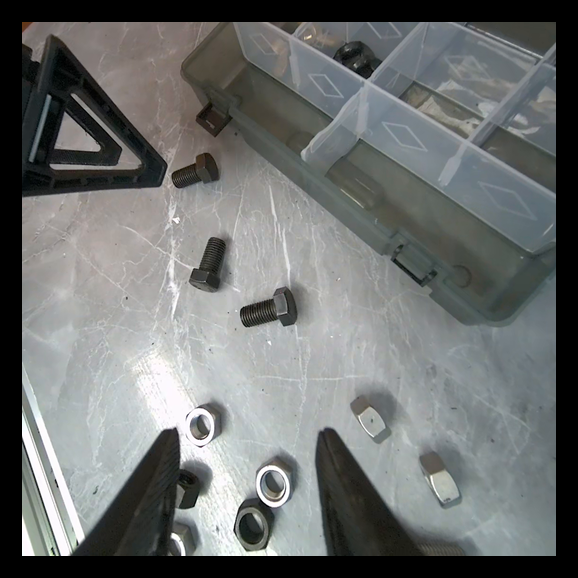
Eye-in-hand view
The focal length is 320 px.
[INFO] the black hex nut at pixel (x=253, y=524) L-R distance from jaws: Right by 6 millimeters.
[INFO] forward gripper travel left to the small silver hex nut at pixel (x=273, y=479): 72 millimeters.
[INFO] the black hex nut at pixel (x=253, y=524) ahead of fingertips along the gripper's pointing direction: 56 millimeters.
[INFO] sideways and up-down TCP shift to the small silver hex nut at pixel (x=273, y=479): Right by 20 millimeters, then down by 137 millimeters.
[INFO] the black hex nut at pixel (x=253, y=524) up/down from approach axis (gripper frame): Down by 157 millimeters.
